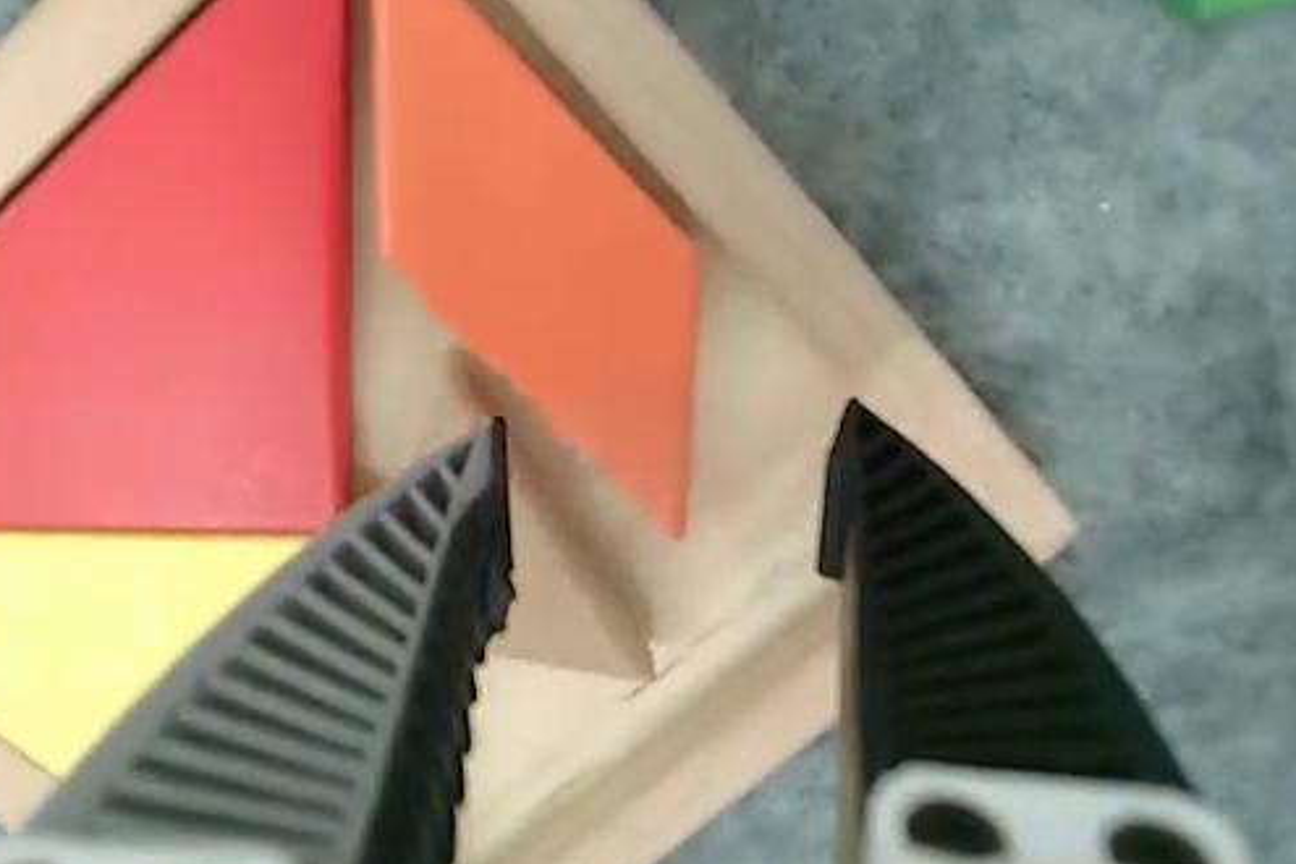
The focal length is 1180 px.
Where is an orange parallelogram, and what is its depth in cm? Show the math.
Position in the image: (535, 234)
Edge pixels: (435, 313), (609, 150)
Span in pixels = sqrt((609 - 435)**2 + (313 - 150)**2) = 238 px
True span ~ 2.4 cm
Depth = focal length * true span / span in pixels = 1180 * 2.4 / 238 = 11.9 cm
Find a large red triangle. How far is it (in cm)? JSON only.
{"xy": [142, 286], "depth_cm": 11.9}
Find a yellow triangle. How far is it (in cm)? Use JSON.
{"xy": [11, 629], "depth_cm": 13.2}
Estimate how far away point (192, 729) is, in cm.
8.5
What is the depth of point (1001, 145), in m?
0.128
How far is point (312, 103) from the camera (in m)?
0.115
